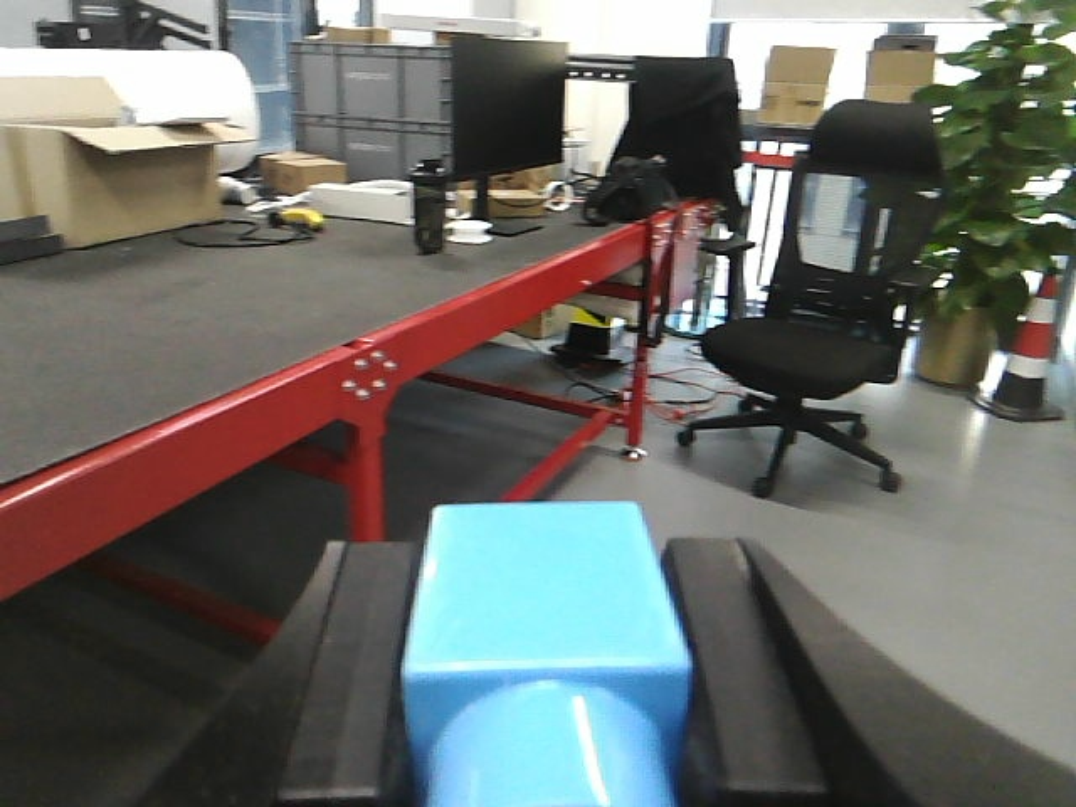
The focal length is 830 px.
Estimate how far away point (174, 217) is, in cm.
190.9
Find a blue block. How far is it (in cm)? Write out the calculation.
Location: (547, 659)
Edges: (406, 654), (688, 654)
Apparent size = 688 - 406 = 282 px
Actual size: about 2.9 cm
Distance = focal length * actual size / apparent size = 830 * 2.9 / 282 = 8.5 cm
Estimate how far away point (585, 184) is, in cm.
260.0
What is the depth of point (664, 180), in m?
2.305
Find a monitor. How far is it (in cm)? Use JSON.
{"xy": [506, 79], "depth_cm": 190.6}
